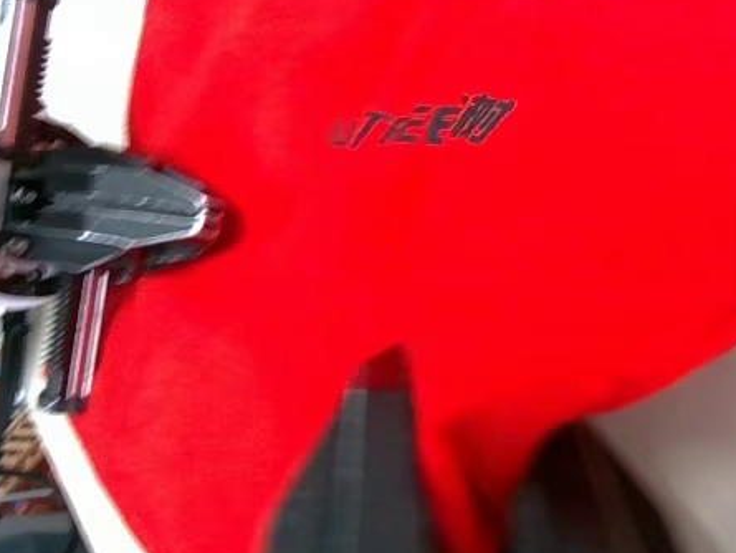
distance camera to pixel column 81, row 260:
18cm
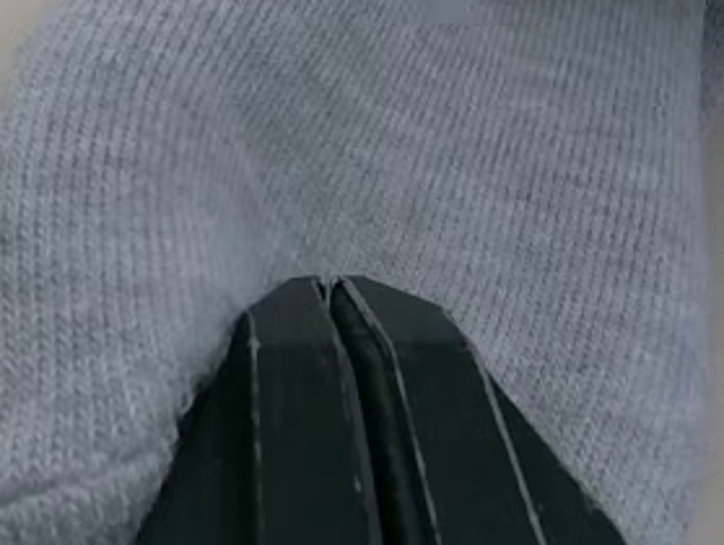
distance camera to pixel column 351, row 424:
7cm
